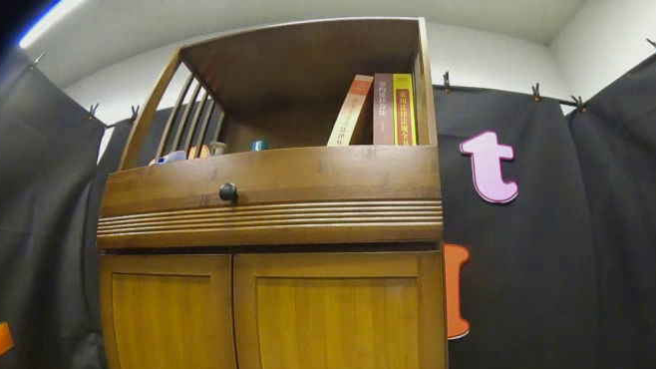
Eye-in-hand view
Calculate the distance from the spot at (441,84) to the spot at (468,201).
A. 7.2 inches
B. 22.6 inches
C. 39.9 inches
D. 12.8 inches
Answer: B. 22.6 inches
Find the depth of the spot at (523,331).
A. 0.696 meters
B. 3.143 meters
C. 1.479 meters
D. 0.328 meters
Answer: A. 0.696 meters
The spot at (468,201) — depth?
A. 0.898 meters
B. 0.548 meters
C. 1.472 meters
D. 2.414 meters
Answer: A. 0.898 meters
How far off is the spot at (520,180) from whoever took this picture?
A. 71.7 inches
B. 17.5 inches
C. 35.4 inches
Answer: C. 35.4 inches
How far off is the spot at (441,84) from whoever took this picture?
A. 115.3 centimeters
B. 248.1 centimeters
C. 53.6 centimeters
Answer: A. 115.3 centimeters
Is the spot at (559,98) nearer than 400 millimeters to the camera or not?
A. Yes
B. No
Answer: B. No
